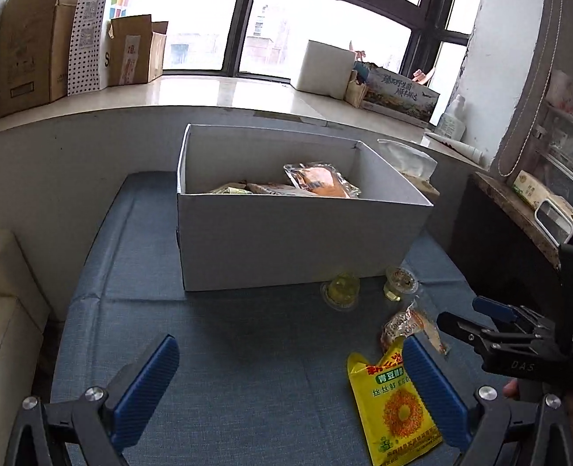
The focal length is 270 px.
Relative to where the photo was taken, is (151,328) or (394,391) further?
(151,328)

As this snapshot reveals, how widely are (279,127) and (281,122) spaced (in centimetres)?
1.2

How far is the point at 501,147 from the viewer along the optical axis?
0.59 m

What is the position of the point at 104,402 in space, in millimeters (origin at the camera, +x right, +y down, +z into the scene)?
(-55, 49, 56)

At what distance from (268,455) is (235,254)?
0.19 m

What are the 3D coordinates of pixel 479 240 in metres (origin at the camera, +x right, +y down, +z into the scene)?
(0.728, 0.013, 0.841)

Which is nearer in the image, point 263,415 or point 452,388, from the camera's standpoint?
point 452,388

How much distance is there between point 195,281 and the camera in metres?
0.27

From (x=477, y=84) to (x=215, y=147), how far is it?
85.3 cm

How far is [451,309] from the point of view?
13.07 inches

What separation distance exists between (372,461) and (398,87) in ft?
3.08

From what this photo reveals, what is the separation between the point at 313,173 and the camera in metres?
0.39

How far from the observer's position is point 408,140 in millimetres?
550

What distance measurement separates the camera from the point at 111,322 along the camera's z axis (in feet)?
0.73

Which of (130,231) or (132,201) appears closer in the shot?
(130,231)

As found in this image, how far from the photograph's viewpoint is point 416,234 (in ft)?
1.06

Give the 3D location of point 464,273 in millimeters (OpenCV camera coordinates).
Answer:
(751, 153, 958)

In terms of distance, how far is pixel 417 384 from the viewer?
8.5 centimetres

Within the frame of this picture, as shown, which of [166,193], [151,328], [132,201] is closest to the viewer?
[151,328]

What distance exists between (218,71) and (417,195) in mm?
855

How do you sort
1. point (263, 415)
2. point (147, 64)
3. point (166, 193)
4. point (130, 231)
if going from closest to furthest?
point (263, 415)
point (130, 231)
point (166, 193)
point (147, 64)

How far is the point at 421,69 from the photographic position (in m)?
0.90

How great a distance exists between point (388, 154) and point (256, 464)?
1.655 feet
